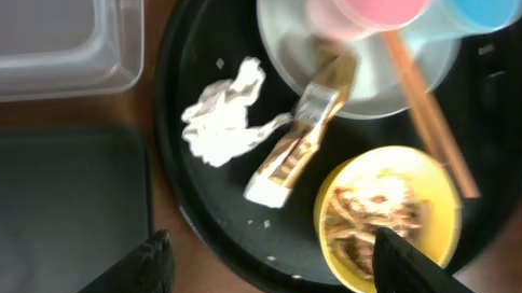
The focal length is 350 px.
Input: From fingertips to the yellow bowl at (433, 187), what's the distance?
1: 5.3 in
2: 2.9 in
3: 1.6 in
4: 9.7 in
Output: 4: 9.7 in
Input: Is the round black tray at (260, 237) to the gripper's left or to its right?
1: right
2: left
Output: 2: left
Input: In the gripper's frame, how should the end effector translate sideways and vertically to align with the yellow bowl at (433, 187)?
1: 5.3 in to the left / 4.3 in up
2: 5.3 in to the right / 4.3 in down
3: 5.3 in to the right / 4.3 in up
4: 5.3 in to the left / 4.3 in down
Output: 2: 5.3 in to the right / 4.3 in down
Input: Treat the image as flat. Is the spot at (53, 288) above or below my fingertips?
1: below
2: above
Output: 1: below
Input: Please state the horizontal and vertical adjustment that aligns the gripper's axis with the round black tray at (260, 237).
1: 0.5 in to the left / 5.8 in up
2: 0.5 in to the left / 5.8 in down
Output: 2: 0.5 in to the left / 5.8 in down
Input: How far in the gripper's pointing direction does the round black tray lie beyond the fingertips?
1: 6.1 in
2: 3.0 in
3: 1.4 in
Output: 1: 6.1 in
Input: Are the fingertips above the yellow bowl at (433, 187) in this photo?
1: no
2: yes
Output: 1: no
